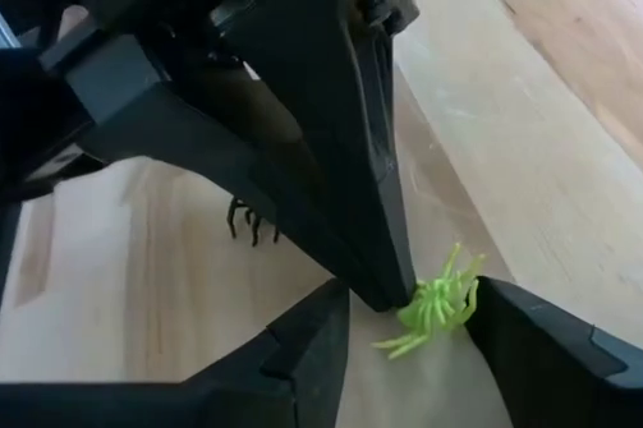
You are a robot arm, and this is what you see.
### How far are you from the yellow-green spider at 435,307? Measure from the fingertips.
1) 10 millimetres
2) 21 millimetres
1)

